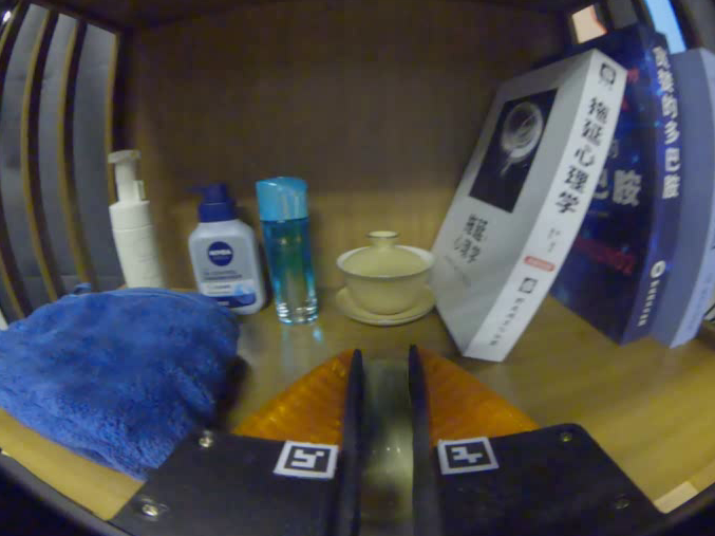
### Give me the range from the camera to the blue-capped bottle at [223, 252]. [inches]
Close to 10.8 in.

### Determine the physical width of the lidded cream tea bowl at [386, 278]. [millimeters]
Probably around 67 mm.

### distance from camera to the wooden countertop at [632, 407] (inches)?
That's 5.2 in.

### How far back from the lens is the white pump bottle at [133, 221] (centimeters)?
Close to 25.6 cm.

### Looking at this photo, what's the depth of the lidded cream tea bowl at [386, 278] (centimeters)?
The camera is 24.6 cm from the lidded cream tea bowl at [386, 278].

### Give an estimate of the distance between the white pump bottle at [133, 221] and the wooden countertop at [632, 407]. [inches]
The distance is about 16.3 in.

